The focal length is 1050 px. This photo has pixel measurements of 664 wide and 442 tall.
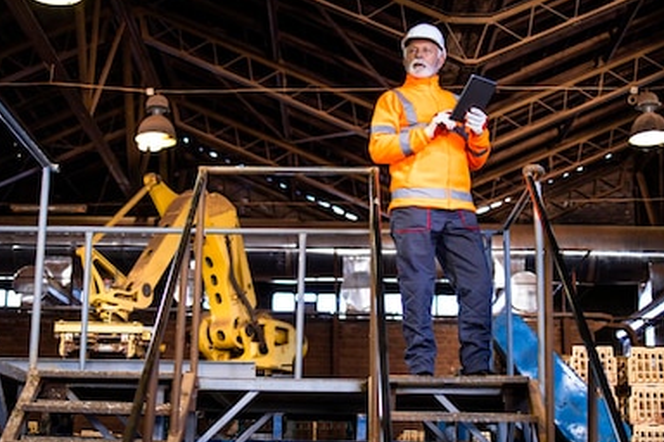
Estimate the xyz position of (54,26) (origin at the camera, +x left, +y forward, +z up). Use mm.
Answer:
(3809, 14318, 2672)

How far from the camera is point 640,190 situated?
21.1 metres

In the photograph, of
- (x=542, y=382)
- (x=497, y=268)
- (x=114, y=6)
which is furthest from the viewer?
(x=497, y=268)

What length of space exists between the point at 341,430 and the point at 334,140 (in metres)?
5.06

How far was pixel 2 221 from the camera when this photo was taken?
18.9 metres

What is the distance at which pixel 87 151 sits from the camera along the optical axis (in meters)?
18.0

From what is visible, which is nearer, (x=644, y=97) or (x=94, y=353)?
(x=94, y=353)

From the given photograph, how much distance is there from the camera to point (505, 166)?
62.3 ft

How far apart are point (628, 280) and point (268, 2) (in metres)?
8.52

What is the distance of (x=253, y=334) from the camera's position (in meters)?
11.3

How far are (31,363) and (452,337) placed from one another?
1472cm

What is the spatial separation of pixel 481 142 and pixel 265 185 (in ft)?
47.8

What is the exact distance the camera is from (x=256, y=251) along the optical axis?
58.8 ft

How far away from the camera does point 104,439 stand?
20.2 ft

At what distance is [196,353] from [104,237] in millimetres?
10731

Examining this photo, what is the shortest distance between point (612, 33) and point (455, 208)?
8.90 m

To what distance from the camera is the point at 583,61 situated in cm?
1601

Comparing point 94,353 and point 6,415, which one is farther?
point 94,353

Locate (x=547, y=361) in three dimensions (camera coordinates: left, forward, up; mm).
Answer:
(-1240, 6143, -815)

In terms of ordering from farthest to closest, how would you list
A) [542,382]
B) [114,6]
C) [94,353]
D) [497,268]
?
[497,268] → [114,6] → [94,353] → [542,382]

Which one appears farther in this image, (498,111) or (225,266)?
(498,111)

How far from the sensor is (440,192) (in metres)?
6.77

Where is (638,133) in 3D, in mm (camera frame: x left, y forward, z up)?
(-3923, 13795, 1114)
